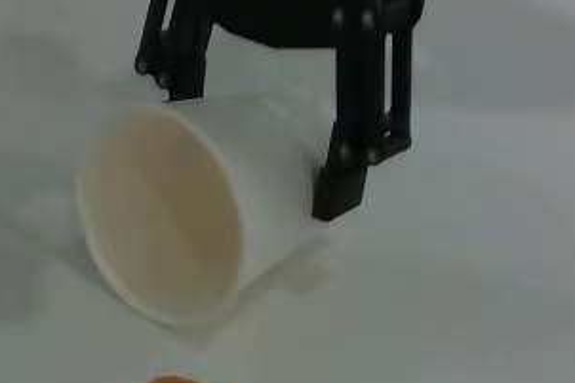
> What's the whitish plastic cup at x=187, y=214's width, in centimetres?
Somewhere near 7.8 cm.
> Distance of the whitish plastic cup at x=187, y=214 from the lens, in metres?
Its depth is about 0.383 m.
